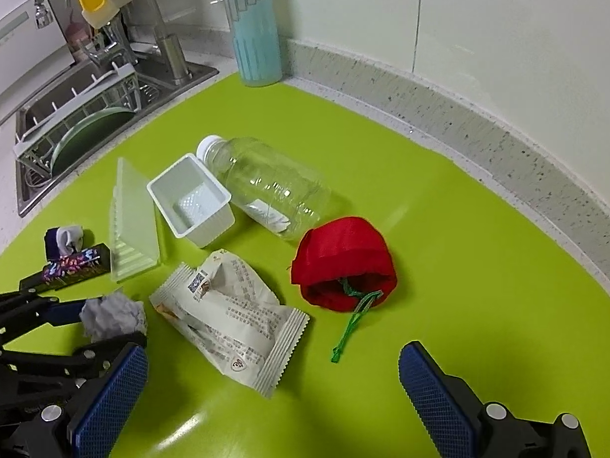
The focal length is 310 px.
**Question:** The blue-capped bottle stays put; to reach it, must the sink seen at column 57, row 98 move farther from the camera or closer to it?
**Answer:** closer

**Question:** Which way, left or right, should the wrapper be dragged across the image to reach the sink seen at column 57, row 98?
**Answer:** left

**Question:** Starting at the pouch in the picture, would you move down or up to reach the sink seen at column 57, row 98?
**Answer:** up

**Question:** If the pouch stays put, which way does the wrapper go to reach it, right or left?
**Answer:** right

